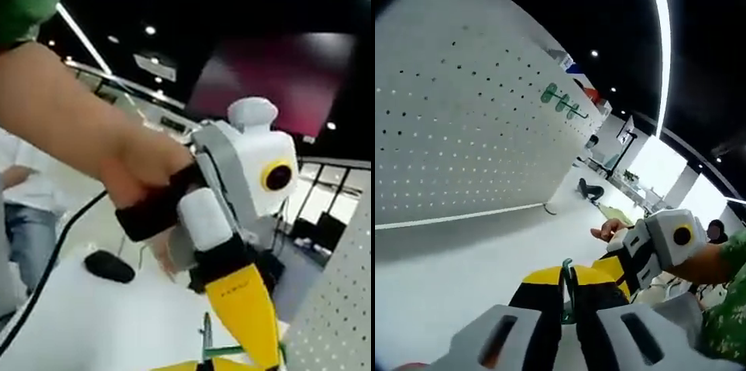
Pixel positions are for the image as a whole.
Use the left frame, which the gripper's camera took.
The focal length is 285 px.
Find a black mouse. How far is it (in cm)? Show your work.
Location: (111, 267)
Edge pixels: (88, 257), (133, 279)
Size in the image = sqrt((133 - 88)^2 + (279 - 257)^2) = 50 px
Real size: about 9.3 cm
Distance from the camera = focal length * real size / size in the image = 285 * 9.3 / 50 = 53.0 cm
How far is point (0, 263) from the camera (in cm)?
26.3
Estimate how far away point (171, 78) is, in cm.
499.4
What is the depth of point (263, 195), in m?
0.212
